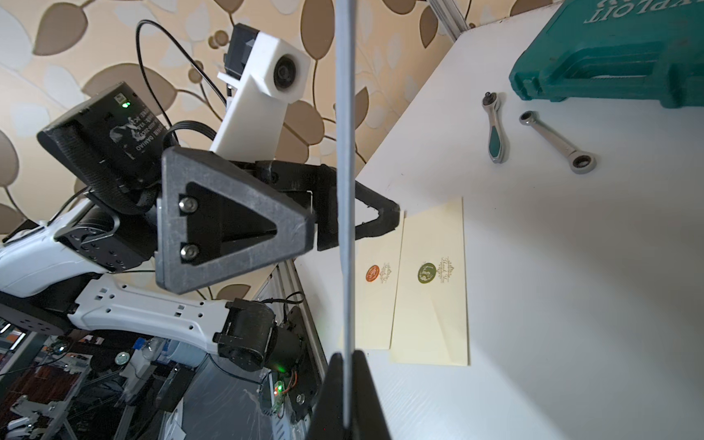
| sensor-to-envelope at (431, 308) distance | 36 centimeters |
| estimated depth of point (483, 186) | 40 centimeters |
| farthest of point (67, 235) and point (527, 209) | point (527, 209) |
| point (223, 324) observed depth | 43 centimeters |
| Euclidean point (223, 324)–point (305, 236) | 38 centimeters |
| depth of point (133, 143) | 20 centimeters |
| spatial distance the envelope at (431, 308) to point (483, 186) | 18 centimeters |
